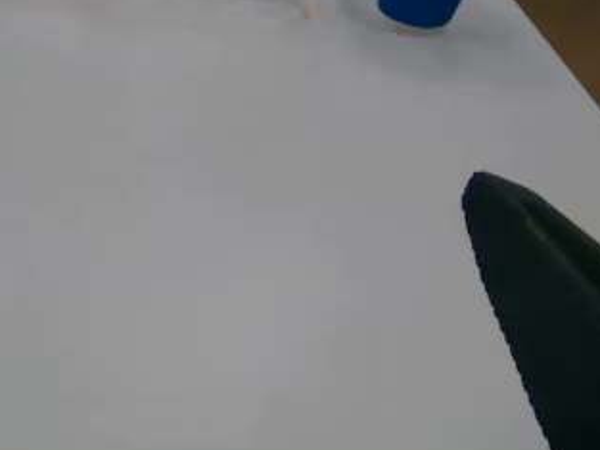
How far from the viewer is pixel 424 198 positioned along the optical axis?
14.42 inches

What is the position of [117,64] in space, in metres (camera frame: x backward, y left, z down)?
(-0.400, 0.121, -0.108)

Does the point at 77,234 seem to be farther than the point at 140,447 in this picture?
Yes

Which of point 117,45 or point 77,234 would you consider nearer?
point 77,234

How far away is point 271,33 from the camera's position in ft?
1.54

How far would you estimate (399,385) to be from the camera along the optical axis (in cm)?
27.3

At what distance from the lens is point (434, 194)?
37.1 cm

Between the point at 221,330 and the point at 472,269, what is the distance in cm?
13.5

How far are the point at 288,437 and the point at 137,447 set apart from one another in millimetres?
58

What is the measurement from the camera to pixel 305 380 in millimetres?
263

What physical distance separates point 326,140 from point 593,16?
255.4 centimetres

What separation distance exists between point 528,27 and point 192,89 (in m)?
0.31

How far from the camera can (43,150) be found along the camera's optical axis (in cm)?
32.5

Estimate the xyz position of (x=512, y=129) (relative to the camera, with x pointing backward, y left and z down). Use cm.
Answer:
(-43.7, -13.5, -6.2)

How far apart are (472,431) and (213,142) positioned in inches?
7.90

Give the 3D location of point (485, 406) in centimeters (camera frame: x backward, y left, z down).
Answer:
(-27.7, -7.5, 7.5)

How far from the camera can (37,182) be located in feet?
1.00

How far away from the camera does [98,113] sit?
359mm

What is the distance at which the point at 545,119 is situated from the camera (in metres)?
0.46

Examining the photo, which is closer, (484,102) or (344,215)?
(344,215)

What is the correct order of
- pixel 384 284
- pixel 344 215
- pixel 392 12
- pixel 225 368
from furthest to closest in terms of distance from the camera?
pixel 392 12 > pixel 344 215 > pixel 384 284 > pixel 225 368

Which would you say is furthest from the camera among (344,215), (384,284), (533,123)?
(533,123)

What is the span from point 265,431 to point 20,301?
117 millimetres
